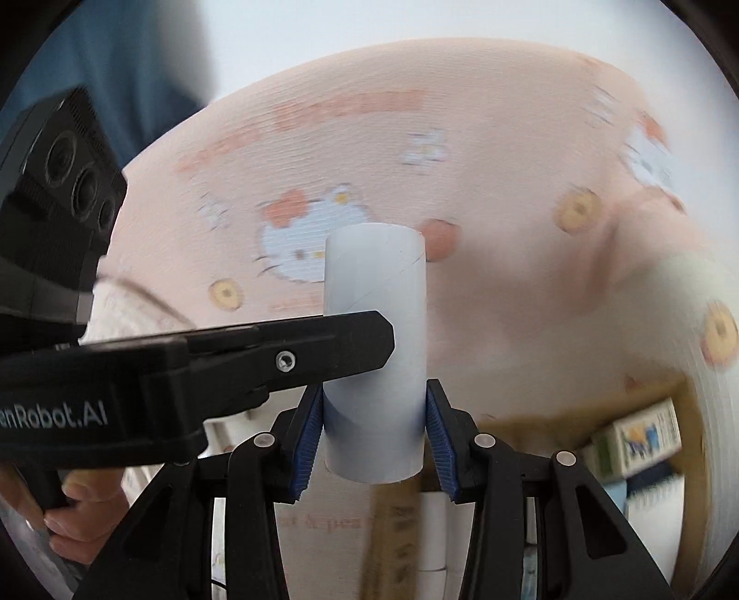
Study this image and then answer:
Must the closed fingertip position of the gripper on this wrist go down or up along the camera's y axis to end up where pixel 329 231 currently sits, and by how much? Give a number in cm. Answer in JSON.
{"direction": "up", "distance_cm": 13.9}

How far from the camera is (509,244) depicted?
1.112 feet

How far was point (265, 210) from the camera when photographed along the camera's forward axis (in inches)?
13.07

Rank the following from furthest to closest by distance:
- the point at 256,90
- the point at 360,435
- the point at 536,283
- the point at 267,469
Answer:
1. the point at 536,283
2. the point at 256,90
3. the point at 360,435
4. the point at 267,469

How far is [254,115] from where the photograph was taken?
0.245 metres

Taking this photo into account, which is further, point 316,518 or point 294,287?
point 294,287

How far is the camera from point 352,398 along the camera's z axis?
9.7 cm

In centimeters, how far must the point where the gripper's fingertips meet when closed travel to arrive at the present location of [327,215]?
26.8

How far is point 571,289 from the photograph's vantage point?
33.7cm

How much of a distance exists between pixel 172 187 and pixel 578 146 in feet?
1.755

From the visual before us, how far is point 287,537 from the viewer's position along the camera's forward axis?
0.929 ft

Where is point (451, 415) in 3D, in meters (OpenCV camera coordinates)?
(0.027, 0.035, 0.090)

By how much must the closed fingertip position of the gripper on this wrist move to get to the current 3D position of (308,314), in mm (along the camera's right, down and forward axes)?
(-100, -32, 304)

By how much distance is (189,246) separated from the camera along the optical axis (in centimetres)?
36.4

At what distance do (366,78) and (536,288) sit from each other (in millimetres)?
343

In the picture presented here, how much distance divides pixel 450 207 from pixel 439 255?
0.226ft

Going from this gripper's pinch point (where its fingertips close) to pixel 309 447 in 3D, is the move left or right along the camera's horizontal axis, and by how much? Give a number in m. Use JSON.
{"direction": "left", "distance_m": 0.021}

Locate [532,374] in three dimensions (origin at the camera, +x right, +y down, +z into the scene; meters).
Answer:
(0.223, 0.088, 0.345)

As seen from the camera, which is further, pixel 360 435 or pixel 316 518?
pixel 316 518

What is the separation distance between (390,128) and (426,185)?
0.081 m

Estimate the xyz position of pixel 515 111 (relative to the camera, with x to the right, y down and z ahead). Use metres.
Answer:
(0.160, -0.223, 0.230)

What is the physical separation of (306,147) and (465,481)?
0.330 metres

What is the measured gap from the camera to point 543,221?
0.311 metres

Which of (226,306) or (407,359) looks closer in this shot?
(407,359)

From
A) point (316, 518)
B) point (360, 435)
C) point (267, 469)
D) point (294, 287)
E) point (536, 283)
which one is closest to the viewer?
point (267, 469)

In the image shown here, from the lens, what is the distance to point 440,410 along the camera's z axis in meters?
0.093

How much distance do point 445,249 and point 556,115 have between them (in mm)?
236
